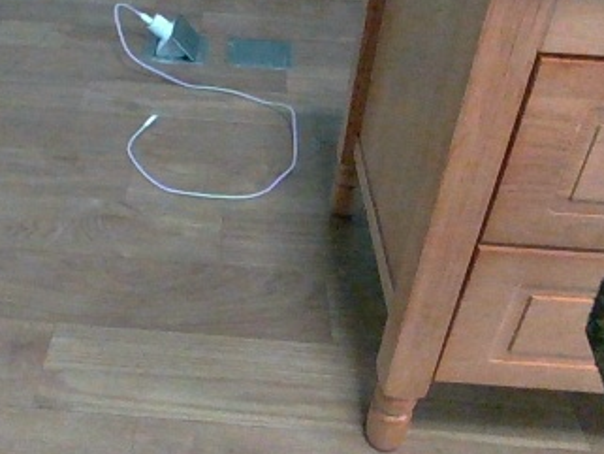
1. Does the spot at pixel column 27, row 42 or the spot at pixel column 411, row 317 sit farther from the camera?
the spot at pixel column 27, row 42
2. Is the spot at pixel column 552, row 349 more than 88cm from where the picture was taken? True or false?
false
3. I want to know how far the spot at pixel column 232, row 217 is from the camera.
100.3cm
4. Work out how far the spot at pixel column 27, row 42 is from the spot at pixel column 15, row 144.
36.4cm
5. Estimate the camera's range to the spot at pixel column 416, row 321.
61.7cm
